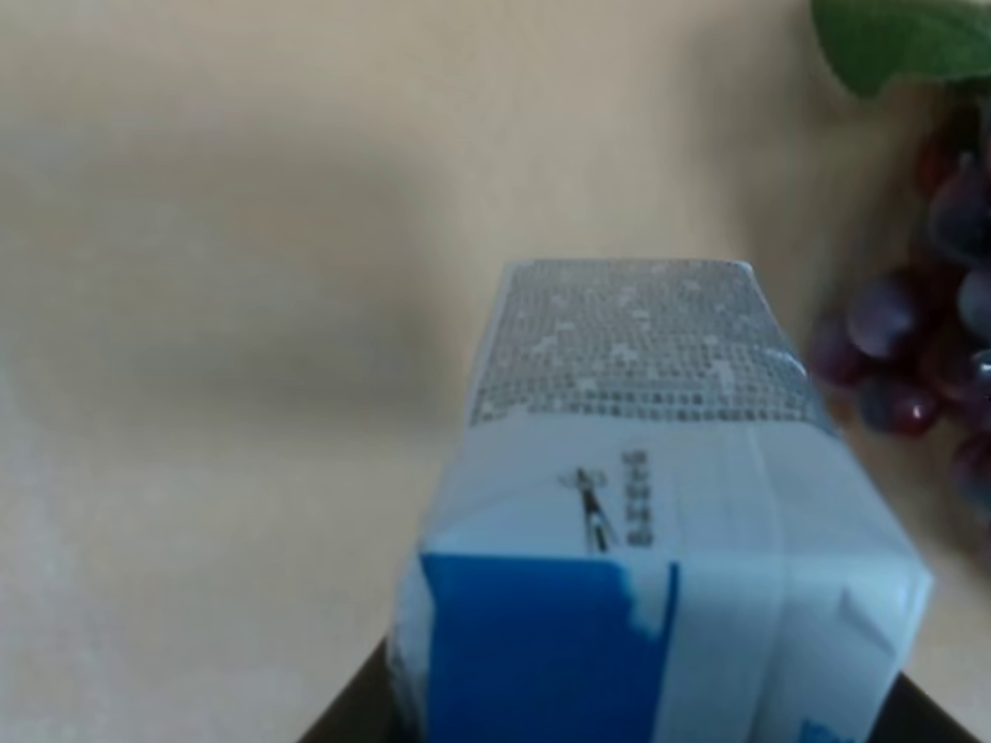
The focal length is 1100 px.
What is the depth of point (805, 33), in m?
0.251
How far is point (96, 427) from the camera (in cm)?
25.7
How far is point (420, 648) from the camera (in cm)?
7.9
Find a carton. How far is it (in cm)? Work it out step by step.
Pixel: (660, 599)
Opposite edges: (407, 564), (923, 564)
Apparent size = 923 - 407 = 516 px
Real size ≈ 3.6 cm
Distance = focal length · real size / apparent size = 1100 · 3.6 / 516 = 7.7 cm
